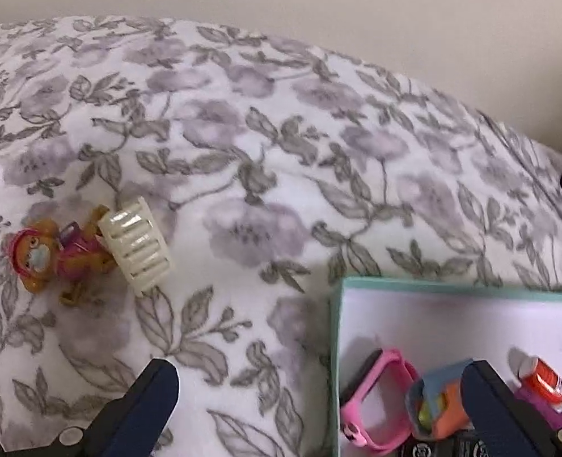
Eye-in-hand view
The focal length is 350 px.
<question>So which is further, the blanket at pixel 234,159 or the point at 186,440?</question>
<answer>the blanket at pixel 234,159</answer>
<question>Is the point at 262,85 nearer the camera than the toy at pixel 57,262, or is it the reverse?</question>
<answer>the toy at pixel 57,262</answer>
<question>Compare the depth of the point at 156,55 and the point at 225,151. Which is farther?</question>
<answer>the point at 156,55</answer>
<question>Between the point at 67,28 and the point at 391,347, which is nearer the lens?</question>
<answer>the point at 391,347</answer>
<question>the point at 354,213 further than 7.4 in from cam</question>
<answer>yes</answer>
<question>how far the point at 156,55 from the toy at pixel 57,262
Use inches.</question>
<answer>10.8 in</answer>
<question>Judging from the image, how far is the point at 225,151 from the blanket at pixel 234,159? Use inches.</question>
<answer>0.4 in</answer>
